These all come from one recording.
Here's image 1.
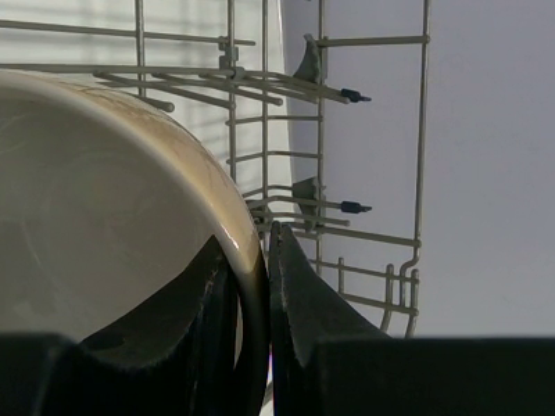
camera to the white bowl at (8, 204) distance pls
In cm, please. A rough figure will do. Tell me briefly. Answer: 16 cm or so.
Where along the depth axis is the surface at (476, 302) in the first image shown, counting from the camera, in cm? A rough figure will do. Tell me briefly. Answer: Estimated at 54 cm.
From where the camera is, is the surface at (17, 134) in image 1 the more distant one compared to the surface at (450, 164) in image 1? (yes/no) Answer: No
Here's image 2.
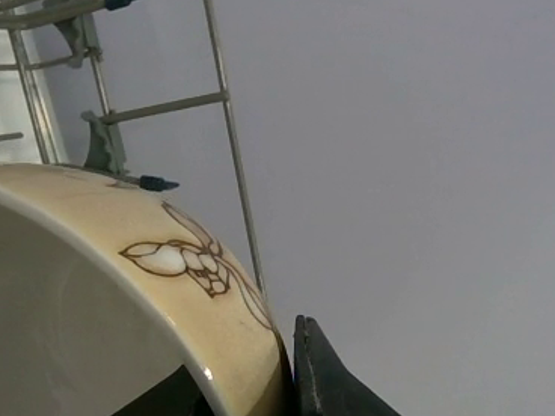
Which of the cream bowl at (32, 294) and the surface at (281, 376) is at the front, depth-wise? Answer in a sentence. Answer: The nearer one is the surface at (281, 376).
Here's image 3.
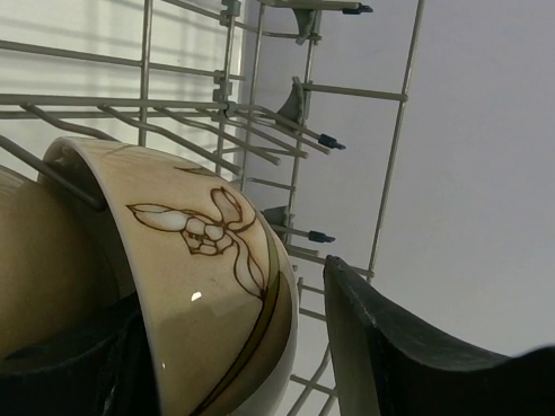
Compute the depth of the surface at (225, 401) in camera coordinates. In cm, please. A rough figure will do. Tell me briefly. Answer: Roughly 9 cm from the viewpoint.
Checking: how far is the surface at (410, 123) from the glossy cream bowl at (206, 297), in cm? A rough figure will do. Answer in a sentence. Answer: I'd say 36 cm.
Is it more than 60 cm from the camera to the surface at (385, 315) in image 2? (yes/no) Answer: No
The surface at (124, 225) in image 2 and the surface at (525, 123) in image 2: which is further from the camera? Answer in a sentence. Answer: It would be the surface at (525, 123) in image 2.
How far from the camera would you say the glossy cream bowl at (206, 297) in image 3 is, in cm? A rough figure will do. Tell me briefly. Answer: Approximately 10 cm.
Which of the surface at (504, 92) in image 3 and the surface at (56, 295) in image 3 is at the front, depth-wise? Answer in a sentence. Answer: It looks like the surface at (56, 295) in image 3 is nearer.
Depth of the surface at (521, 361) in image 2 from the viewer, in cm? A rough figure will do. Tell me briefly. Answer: 39 cm or so.
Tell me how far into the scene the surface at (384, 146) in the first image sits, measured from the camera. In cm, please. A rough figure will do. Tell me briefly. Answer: 54 cm.
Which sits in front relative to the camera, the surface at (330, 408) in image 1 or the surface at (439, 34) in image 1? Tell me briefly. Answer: the surface at (330, 408) in image 1
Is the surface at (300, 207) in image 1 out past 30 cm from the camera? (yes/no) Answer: Yes
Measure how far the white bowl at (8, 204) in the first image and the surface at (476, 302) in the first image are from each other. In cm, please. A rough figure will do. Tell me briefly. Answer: Somewhere around 47 cm.
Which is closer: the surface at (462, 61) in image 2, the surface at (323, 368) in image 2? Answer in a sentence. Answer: The surface at (323, 368) in image 2 is nearer.
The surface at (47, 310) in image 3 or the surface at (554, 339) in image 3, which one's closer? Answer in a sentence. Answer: That's the surface at (47, 310) in image 3.
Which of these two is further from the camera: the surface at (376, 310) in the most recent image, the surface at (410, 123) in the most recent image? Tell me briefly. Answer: The surface at (410, 123) in the most recent image.
